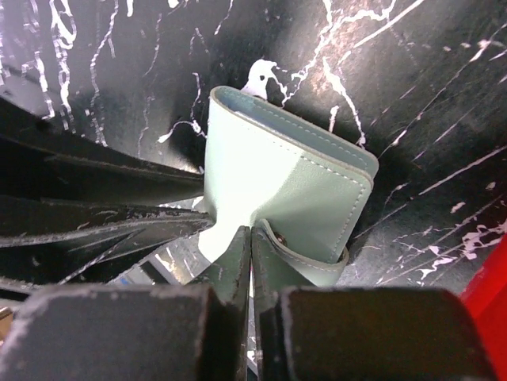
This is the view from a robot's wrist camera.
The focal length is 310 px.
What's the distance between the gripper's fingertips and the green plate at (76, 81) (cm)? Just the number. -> green plate not found
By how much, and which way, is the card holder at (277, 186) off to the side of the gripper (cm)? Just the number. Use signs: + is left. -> -1.0
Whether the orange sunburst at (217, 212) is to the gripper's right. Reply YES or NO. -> not in frame
